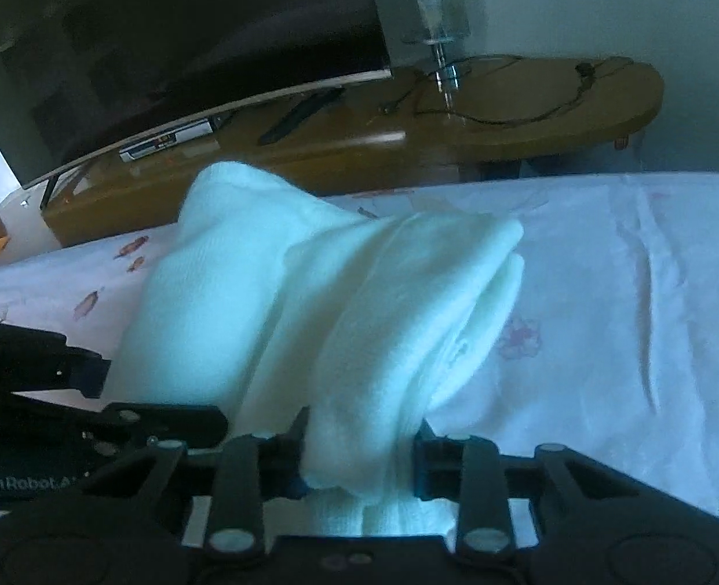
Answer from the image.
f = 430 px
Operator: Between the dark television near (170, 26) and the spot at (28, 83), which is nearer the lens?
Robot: dark television near (170, 26)
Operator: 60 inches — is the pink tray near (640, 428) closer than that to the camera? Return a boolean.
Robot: Pink tray not found
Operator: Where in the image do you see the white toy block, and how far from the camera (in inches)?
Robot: Not in frame
